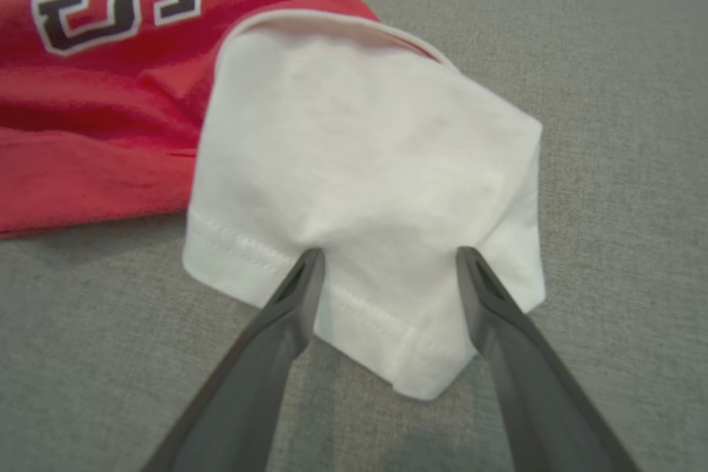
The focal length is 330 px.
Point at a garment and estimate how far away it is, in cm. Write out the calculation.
Location: (367, 161)
Opposite edges: (209, 104), (544, 291)
Apparent size = √((544 − 209)² + (291 − 104)²) = 384 px
Actual size ≈ 11.7 cm
Distance = focal length × actual size / apparent size = 330 × 11.7 / 384 = 10.1 cm
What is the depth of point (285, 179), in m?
0.099
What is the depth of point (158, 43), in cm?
13.7
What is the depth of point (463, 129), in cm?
10.5
